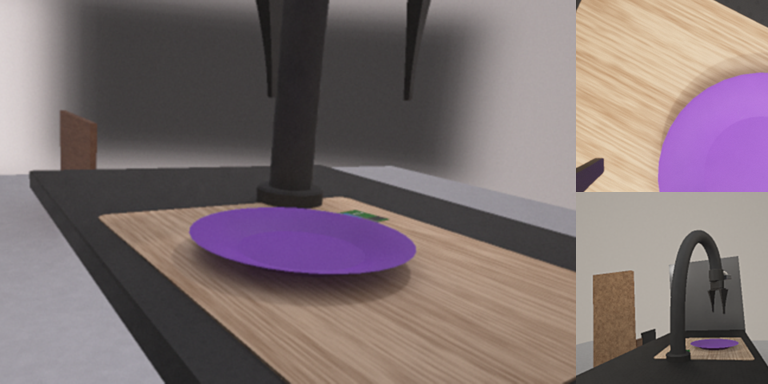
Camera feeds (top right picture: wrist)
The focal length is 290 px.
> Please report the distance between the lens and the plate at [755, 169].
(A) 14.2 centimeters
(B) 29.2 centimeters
B
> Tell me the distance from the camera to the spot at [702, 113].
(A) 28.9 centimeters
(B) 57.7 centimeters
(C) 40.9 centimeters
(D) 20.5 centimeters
A
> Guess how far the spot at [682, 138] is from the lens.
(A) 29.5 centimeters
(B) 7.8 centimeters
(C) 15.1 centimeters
A
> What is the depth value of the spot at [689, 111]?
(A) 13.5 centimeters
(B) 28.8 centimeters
B
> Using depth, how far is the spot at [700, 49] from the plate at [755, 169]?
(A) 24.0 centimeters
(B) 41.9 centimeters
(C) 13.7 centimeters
C
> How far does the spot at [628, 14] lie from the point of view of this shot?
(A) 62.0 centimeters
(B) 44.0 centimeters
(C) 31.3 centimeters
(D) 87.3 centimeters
C
